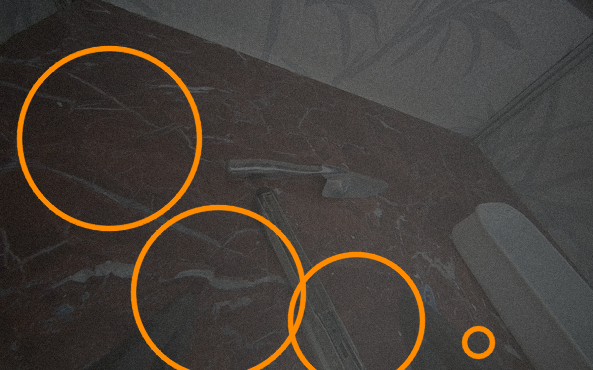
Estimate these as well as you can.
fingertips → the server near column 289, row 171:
206 millimeters
